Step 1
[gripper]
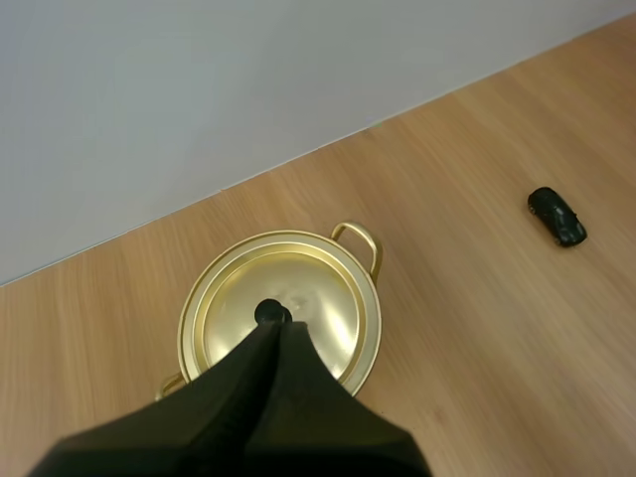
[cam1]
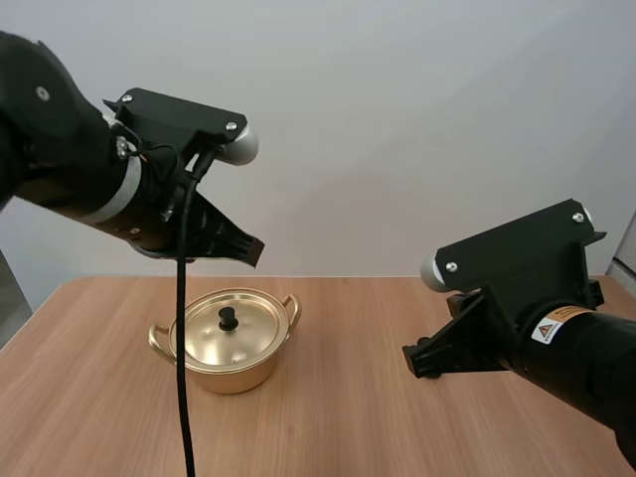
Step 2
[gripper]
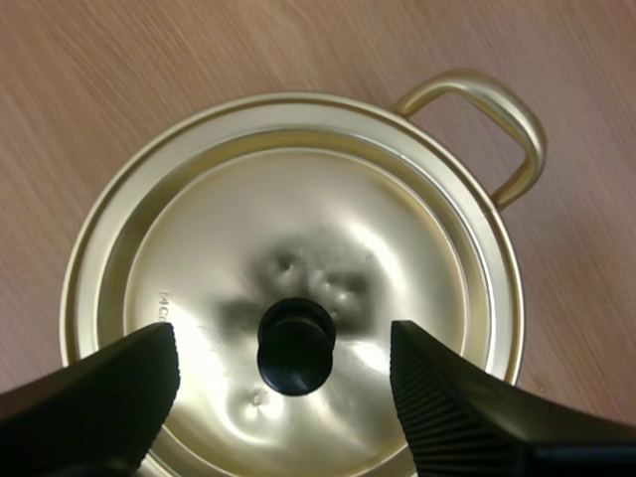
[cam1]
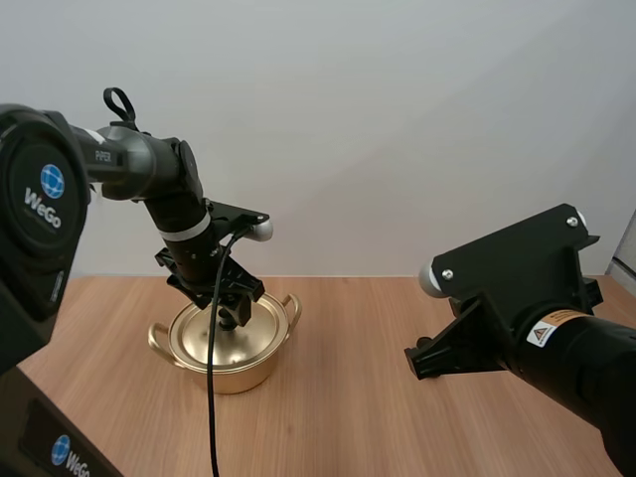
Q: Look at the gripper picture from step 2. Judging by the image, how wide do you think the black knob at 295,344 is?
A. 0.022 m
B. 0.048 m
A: A
